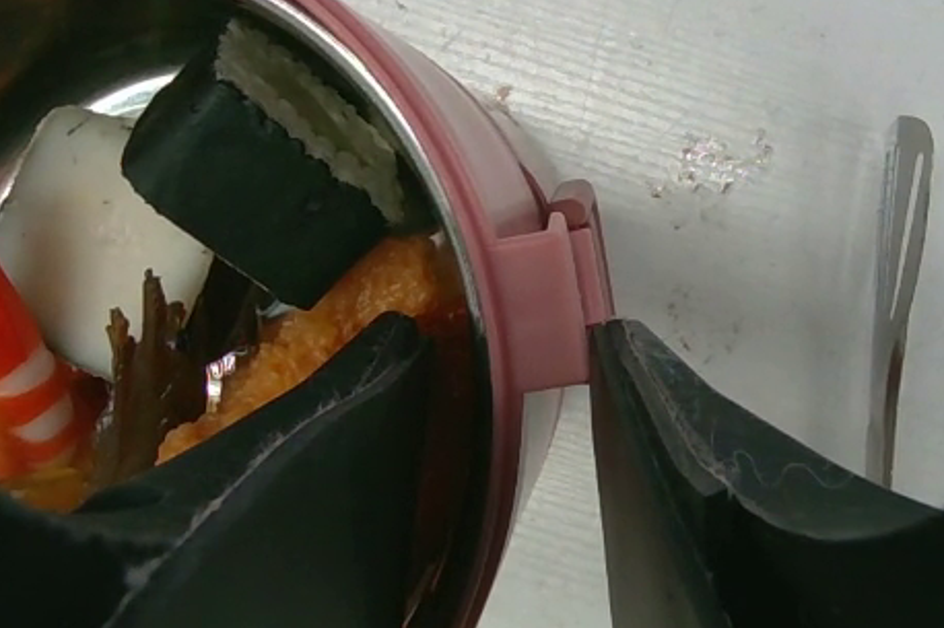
- the food at (260, 163) depth from viewpoint (centimetres): 13.3
- the food at (260, 163) width across (centimetres): 3.8
